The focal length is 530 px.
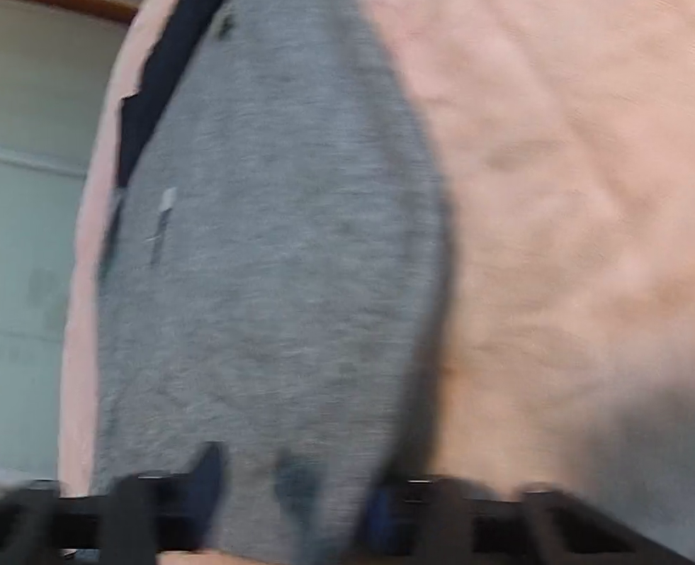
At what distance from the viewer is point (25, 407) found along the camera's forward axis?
0.87 meters

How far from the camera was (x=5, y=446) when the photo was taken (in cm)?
80.8

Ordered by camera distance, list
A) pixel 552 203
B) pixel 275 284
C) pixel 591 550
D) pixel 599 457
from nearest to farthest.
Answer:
pixel 591 550, pixel 599 457, pixel 552 203, pixel 275 284

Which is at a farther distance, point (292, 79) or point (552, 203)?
point (292, 79)

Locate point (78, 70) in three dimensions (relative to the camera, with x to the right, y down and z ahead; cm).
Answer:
(-80.8, -68.3, 140.1)

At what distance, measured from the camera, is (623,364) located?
9.8 centimetres

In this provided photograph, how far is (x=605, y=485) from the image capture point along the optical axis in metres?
0.10

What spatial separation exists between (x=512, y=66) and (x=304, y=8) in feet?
0.51

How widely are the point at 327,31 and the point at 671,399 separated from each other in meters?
0.21

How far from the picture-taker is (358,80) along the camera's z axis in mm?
198

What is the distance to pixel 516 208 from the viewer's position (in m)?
0.13

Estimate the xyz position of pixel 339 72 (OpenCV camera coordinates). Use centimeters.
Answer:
(-0.2, -8.8, 21.0)

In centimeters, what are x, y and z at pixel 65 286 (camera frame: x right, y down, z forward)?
(-61.6, -0.1, 104.7)

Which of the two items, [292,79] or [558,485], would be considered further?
[292,79]

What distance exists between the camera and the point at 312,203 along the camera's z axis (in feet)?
0.67

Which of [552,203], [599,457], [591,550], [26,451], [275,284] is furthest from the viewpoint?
[26,451]

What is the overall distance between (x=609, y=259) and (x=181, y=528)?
0.10 metres

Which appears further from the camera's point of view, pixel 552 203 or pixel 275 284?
pixel 275 284

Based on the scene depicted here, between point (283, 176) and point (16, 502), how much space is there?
180 mm

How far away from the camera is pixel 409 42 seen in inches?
7.03

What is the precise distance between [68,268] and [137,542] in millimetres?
1171

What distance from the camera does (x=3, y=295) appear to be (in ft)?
3.09

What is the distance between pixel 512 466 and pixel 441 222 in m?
0.07
